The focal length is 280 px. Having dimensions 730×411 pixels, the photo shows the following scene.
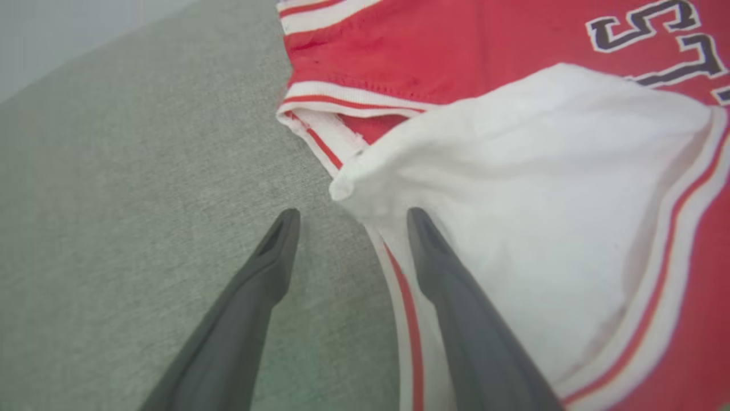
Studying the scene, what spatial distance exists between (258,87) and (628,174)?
188 millimetres

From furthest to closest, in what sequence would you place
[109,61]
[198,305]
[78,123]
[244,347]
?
1. [109,61]
2. [78,123]
3. [198,305]
4. [244,347]

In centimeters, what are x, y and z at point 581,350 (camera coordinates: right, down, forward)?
(7.4, 5.3, 9.2)

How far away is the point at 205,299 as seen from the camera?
4.76 inches

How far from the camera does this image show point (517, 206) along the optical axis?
112mm

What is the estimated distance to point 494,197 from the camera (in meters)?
0.115

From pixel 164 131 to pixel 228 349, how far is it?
155 mm

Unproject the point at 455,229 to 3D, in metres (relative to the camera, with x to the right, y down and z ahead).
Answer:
(0.037, 0.013, 0.111)

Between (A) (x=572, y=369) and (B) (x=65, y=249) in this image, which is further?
(B) (x=65, y=249)

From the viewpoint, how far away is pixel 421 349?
102 mm

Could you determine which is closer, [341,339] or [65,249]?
[341,339]

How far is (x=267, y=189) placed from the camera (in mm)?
137

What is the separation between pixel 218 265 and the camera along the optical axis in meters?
0.126

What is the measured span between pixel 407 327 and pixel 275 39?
0.186 metres

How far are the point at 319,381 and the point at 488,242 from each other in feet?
0.279

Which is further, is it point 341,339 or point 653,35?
point 653,35

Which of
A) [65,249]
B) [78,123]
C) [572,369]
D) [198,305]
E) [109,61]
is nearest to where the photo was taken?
[572,369]

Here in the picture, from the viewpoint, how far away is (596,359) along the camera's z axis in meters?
0.089

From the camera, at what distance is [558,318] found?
0.097 m

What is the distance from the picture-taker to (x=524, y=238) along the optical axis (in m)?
0.109

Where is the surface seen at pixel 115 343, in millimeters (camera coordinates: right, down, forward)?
(-112, 66, 119)

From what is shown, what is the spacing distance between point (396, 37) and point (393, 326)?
0.150 metres

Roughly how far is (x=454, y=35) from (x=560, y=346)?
0.509 feet
